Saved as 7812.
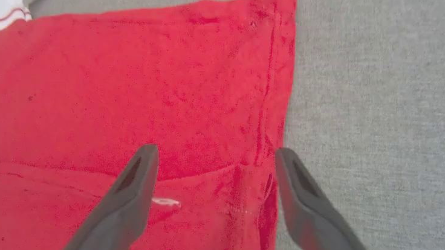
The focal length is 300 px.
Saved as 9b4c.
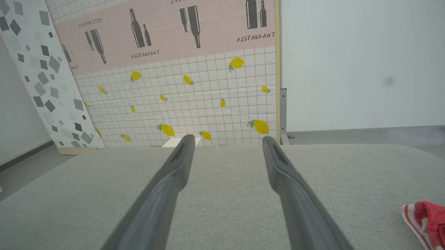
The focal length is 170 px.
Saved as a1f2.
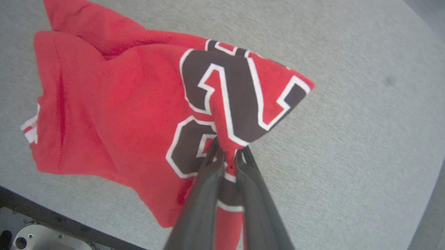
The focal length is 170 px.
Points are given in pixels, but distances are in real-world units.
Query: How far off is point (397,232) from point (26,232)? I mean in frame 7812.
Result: Approximately 254 millimeters.
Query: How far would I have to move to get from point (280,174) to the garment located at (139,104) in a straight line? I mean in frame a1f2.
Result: Best guess: 163 millimeters.
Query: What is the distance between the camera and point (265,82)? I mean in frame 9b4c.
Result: Estimated at 884 millimeters.
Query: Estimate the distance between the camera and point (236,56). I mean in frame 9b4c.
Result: That's 865 millimeters.
